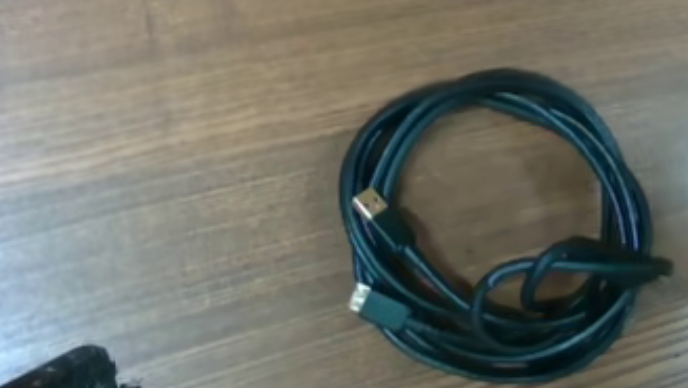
By my estimate, the surface at <529, 275> is 10.8 in from the camera.
By my estimate, the surface at <353, 296> is 11.8 in from the camera.
By my estimate, the surface at <561, 309> is 11.9 in from the camera.
